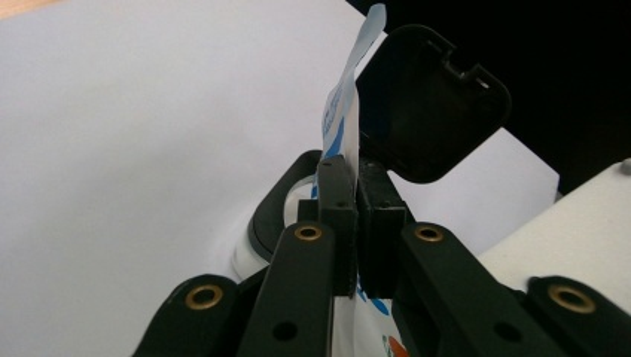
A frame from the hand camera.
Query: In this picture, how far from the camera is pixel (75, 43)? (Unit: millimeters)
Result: 263mm
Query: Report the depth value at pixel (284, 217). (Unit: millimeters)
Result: 167mm
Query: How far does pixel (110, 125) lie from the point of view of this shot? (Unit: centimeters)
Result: 24.1cm
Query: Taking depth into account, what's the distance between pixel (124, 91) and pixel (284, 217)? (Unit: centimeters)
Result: 18.8cm
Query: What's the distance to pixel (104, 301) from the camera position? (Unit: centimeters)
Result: 18.9cm
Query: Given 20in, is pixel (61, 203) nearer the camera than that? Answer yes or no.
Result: yes
